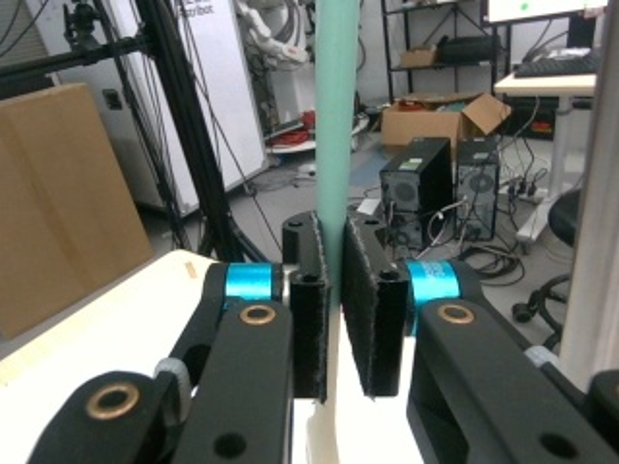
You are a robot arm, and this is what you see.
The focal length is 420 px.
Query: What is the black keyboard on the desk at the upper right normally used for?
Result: It is used for typing and entering commands into a computer.
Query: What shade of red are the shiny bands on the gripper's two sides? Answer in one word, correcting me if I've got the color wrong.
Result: Blue
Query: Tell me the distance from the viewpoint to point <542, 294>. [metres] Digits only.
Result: 1.34
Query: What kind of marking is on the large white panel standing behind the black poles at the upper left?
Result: Dark printed lettering
